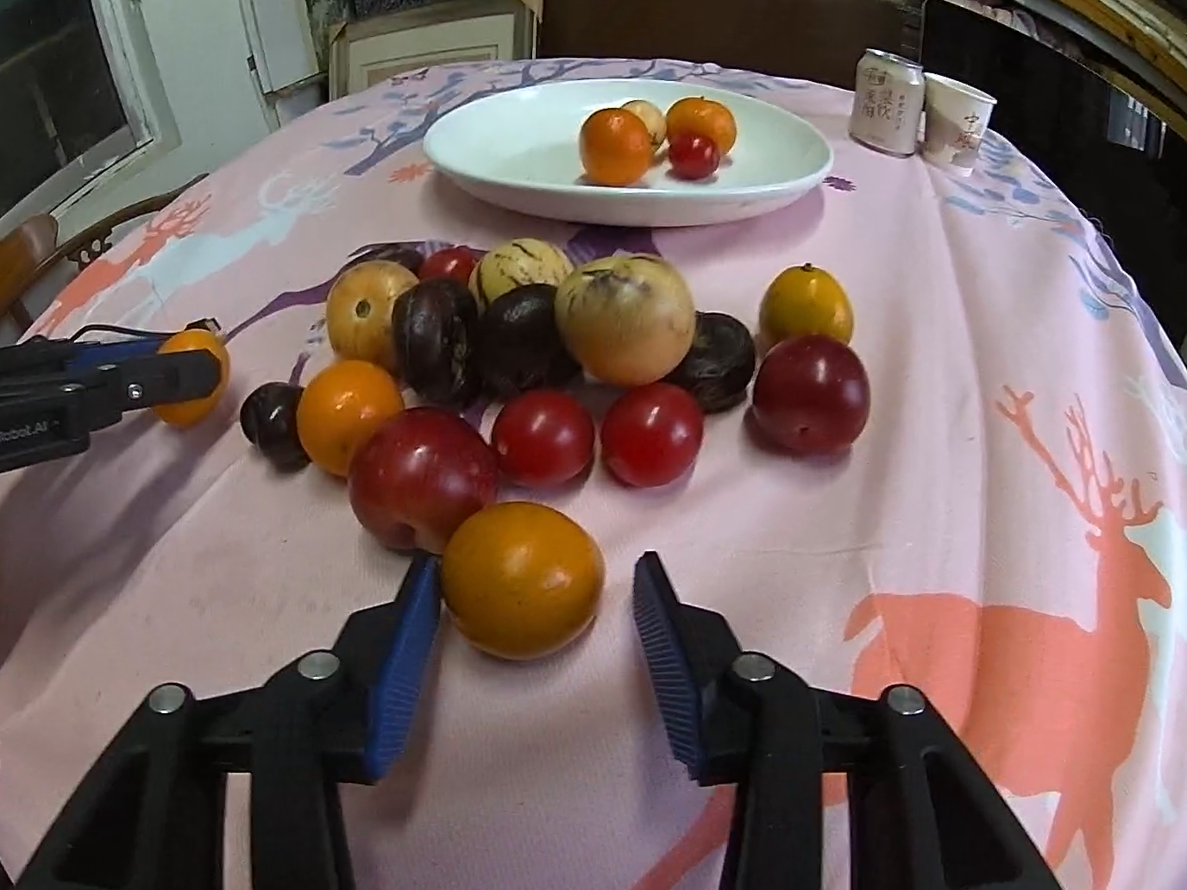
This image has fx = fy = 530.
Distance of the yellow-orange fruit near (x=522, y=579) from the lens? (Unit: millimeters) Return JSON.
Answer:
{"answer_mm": 111}
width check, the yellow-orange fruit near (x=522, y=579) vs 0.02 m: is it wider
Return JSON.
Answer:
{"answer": true}
